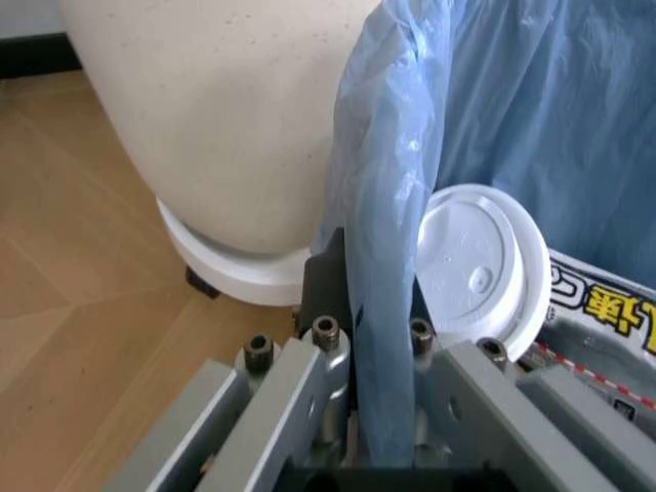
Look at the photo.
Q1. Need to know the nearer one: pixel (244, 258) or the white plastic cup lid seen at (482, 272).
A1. the white plastic cup lid seen at (482, 272)

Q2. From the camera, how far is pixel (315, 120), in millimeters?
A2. 250 millimeters

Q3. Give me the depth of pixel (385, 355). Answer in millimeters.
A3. 92 millimeters

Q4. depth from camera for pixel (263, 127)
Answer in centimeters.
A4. 24.6 centimeters

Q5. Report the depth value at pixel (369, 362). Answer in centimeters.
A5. 9.4 centimeters

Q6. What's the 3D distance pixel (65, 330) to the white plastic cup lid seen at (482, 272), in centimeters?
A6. 57.8 centimeters

